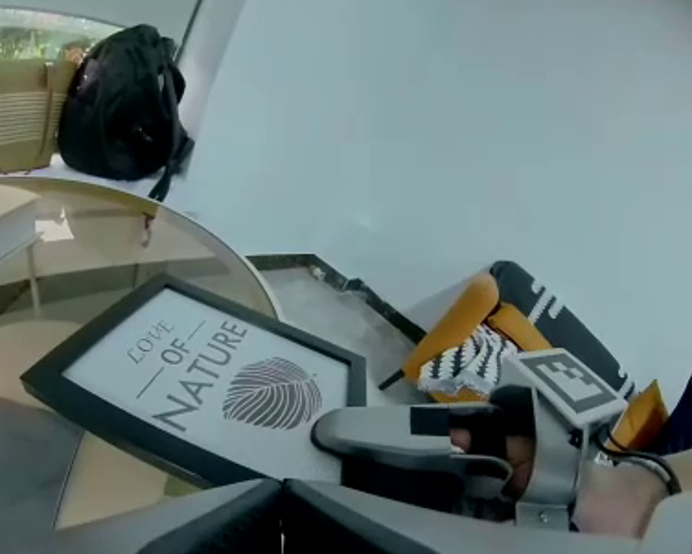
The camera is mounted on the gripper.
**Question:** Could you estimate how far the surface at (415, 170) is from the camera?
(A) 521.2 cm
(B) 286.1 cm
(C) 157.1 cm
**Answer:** (C)

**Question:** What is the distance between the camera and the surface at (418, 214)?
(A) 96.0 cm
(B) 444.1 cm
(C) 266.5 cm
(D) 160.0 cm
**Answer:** (D)

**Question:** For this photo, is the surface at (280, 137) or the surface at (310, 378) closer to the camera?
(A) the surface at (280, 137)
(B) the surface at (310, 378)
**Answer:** (B)

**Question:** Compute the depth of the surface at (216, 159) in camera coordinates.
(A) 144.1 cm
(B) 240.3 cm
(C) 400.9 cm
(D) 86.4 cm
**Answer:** (D)

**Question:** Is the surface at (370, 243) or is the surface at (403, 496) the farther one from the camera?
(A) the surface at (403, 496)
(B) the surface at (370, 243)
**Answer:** (B)

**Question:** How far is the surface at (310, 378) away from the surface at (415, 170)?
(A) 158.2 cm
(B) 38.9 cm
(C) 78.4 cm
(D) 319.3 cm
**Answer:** (A)

